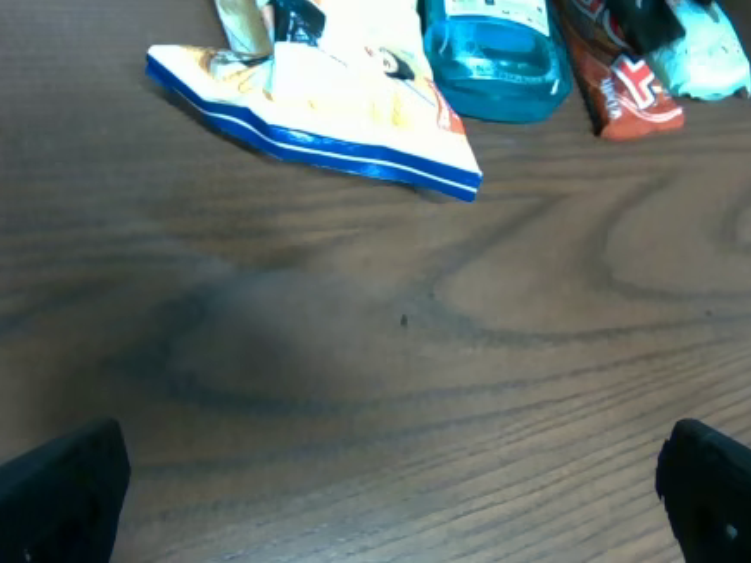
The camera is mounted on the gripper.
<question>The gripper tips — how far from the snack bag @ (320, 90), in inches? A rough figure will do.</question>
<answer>6 in</answer>
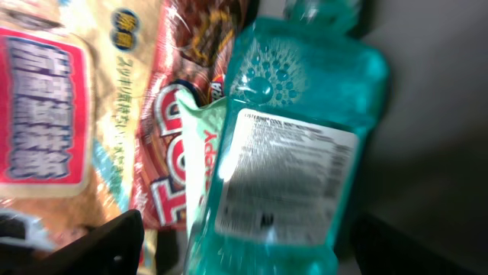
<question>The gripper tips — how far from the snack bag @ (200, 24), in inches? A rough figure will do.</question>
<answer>4 in</answer>
